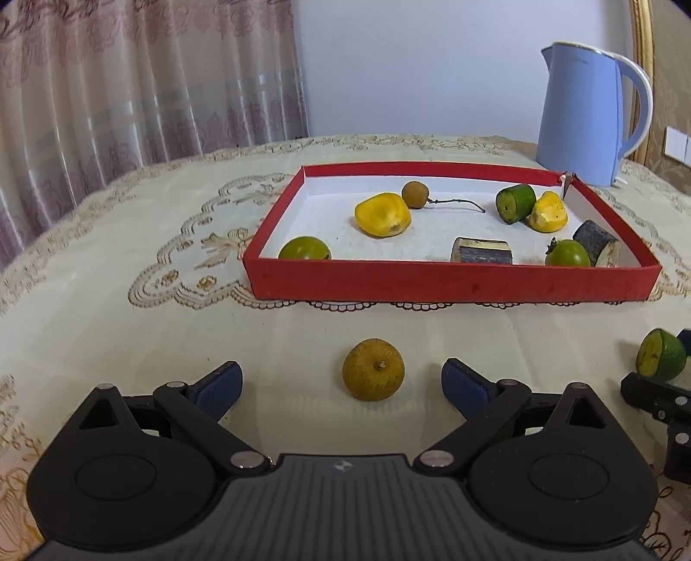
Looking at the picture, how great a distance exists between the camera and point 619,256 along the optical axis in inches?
7.70

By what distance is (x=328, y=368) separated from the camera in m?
0.166

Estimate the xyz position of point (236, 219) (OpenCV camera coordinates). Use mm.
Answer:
(-112, -70, 322)

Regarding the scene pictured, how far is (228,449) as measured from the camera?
6.3 centimetres

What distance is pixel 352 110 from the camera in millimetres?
1156

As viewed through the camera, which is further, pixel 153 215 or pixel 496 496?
pixel 153 215

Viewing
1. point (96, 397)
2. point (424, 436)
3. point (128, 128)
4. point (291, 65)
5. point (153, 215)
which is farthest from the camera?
point (291, 65)

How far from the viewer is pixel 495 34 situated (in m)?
0.766

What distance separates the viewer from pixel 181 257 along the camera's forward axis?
27.2 cm

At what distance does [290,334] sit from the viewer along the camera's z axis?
0.615 ft

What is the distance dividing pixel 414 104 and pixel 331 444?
4.006 feet

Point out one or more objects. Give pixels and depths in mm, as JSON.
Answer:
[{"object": "red tray", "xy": [449, 283], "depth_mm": 185}, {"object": "brown round fruit", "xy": [374, 376], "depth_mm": 138}, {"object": "blue kettle", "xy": [583, 117], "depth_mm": 338}]

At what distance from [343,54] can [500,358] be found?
1.277m

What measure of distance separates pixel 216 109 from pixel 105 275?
871 mm

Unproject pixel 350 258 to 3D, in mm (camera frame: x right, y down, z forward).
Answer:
(6, -21, 242)

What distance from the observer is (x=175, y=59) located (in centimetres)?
69.0

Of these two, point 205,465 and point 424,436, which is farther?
point 424,436

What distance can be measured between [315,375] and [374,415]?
39 millimetres
